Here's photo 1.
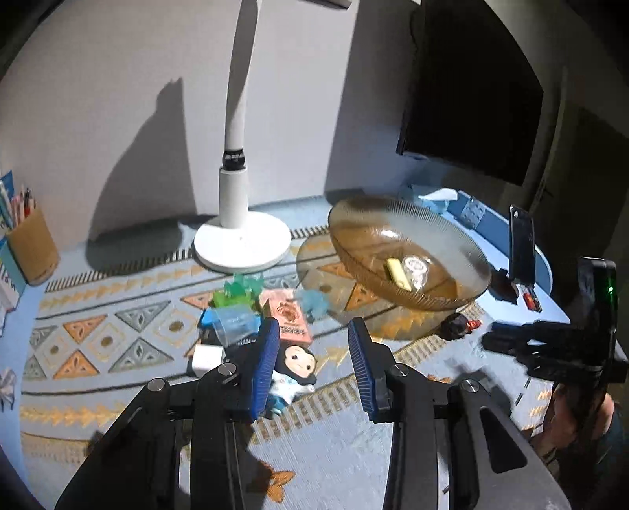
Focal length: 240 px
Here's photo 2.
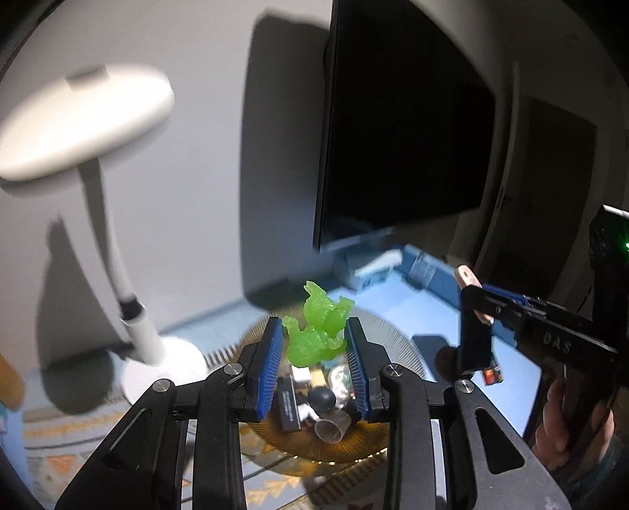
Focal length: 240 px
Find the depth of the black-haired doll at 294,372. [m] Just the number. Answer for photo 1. 0.198
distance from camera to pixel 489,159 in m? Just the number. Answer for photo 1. 0.541
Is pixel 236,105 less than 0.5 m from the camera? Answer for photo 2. yes
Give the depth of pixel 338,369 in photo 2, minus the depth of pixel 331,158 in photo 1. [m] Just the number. -0.116
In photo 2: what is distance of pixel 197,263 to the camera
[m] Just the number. 0.373
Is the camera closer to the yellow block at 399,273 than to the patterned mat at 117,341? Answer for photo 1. no
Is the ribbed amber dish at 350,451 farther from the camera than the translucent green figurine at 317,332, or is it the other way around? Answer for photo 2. ribbed amber dish
